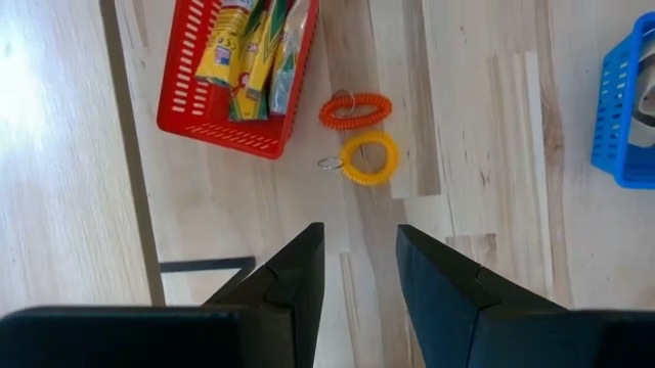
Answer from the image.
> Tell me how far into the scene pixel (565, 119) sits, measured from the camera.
10.9 inches
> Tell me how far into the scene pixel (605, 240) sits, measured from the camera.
11.1 inches
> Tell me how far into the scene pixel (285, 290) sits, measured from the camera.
2.5 inches
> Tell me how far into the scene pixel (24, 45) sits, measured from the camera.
7.4 inches
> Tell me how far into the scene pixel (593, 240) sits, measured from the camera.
11.1 inches
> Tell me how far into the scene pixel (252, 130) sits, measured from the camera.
12.3 inches
